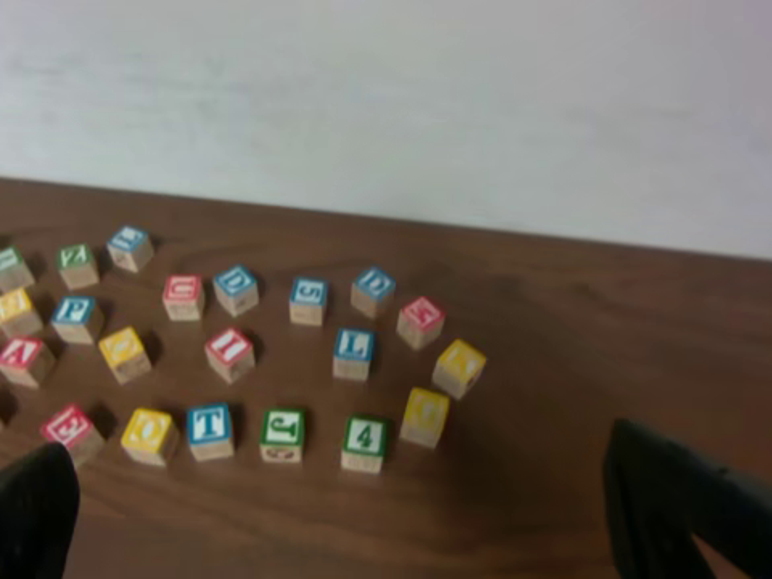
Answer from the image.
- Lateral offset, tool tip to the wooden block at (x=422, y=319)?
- 3.2 inches right
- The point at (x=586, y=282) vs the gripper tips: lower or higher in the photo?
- higher
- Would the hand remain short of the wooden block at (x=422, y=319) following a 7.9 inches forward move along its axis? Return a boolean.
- true
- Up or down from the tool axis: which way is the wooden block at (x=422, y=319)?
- down
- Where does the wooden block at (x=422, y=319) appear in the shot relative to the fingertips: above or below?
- above
